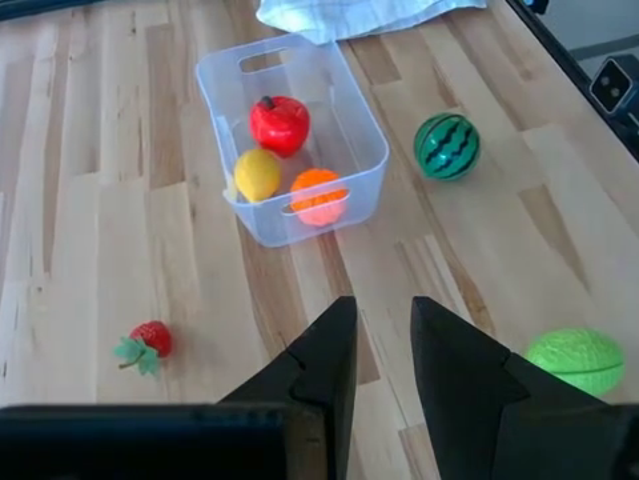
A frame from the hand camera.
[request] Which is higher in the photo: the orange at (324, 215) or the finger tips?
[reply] The orange at (324, 215).
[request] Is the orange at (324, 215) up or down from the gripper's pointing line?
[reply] Down.
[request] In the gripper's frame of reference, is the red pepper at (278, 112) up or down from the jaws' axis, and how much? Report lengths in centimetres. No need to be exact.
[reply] 3 centimetres up.
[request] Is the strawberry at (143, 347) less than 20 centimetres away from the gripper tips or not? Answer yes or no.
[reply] No.
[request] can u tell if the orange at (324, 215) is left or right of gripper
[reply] Left.
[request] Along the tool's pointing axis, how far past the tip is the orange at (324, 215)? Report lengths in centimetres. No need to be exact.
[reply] 27 centimetres.
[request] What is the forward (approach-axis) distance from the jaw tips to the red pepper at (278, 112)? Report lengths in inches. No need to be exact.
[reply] 13 inches.
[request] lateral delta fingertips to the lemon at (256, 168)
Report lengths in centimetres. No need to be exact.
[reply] 10 centimetres to the left.
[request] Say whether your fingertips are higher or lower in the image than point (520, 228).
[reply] Lower.
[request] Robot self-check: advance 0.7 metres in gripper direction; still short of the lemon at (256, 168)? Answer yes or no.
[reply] No.
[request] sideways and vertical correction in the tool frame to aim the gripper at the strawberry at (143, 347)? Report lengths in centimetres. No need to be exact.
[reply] 17 centimetres to the left, 13 centimetres down.
